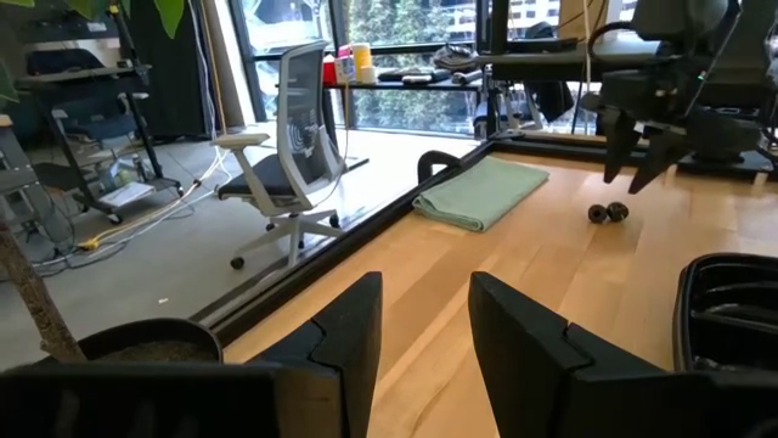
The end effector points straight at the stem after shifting 17 centimetres left and 6 centimetres down.
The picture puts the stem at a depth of 18 centimetres.
